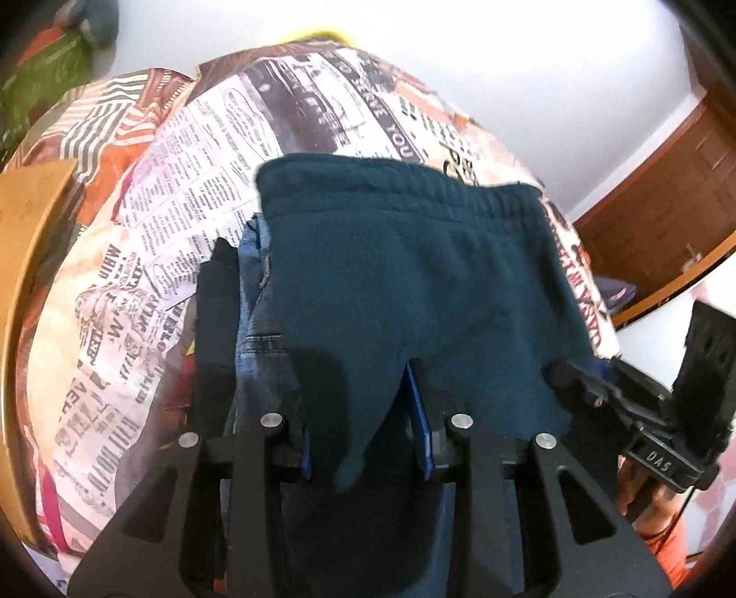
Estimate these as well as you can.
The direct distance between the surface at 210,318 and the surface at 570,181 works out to 2190 mm.
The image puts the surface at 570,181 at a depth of 1495 mm.
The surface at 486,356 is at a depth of 128 mm.
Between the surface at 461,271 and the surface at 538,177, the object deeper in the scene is the surface at 538,177.
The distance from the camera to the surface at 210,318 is 158 mm.
